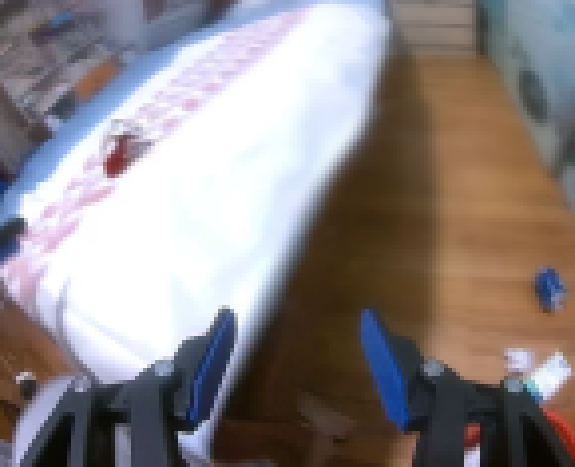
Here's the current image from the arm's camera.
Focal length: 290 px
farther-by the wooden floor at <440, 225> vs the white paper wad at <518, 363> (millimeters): 295
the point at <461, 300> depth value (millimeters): 594
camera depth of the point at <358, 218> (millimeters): 837
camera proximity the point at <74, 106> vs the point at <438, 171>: point at <438, 171>
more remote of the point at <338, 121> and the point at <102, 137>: point at <102, 137>
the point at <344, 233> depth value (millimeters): 817
